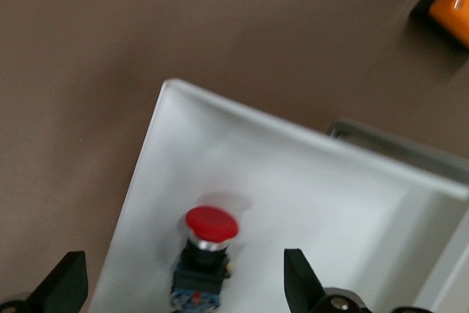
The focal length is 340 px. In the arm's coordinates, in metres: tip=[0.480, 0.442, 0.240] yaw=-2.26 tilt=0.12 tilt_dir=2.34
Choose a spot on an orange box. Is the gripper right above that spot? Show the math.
Orange box: at (458, 9)
Spot straight below the gripper: (194, 181)
Gap right in the picture ≈ 0.244 m
Gap up in the picture ≈ 0.132 m
Picture right, in the arm's axes = (cos(yaw), sin(yaw)) = (cos(-2.26), sin(-2.26)) = (-0.636, -0.772)
Picture up, in the arm's axes = (-sin(yaw), cos(yaw)) = (0.772, -0.636)
Move = gap right × picture right + gap up × picture up = 0.244 × (-0.636, -0.772) + 0.132 × (0.772, -0.636) = (-0.053, -0.272) m
New position = tip + move = (0.480, 0.442) + (-0.053, -0.272) = (0.427, 0.170) m
Distance to move = √((-0.053)² + (-0.272)²) = 0.277 m
Lined up (within 0.02 m)? 0.277 ≥ 0.02, so no
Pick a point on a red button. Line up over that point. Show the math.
Red button: at (210, 223)
Spot straight below the gripper: (194, 181)
Gap right in the picture ≈ 0.012 m
Gap up in the picture ≈ -0.024 m
Picture right, in the arm's axes = (cos(yaw), sin(yaw)) = (cos(-2.26), sin(-2.26)) = (-0.636, -0.772)
Picture up, in the arm's axes = (-sin(yaw), cos(yaw)) = (0.772, -0.636)
Move = gap right × picture right + gap up × picture up = 0.012 × (-0.636, -0.772) + (-0.024) × (0.772, -0.636) = (-0.026, 0.006) m
New position = tip + move = (0.480, 0.442) + (-0.026, 0.006) = (0.454, 0.448) m
Distance to move = √((-0.026)² + 0.006²) = 0.027 m
Lined up before the move (within 0.02 m)? 0.027 ≥ 0.02, so no
